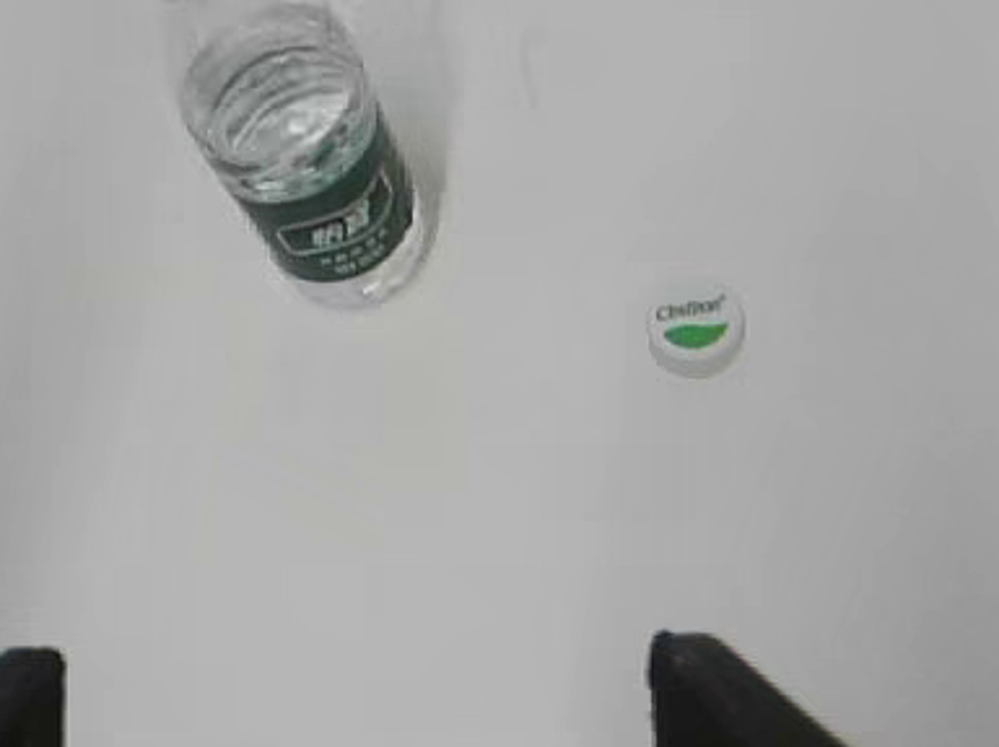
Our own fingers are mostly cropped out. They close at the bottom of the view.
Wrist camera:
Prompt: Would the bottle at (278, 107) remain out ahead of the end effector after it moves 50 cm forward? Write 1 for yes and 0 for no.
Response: 0

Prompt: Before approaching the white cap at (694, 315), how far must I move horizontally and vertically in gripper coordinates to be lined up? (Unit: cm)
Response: right by 12.1 cm; down by 5.7 cm

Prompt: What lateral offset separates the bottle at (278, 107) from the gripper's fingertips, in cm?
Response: left by 1.8 cm

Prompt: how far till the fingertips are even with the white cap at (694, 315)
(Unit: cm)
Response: 31.7 cm

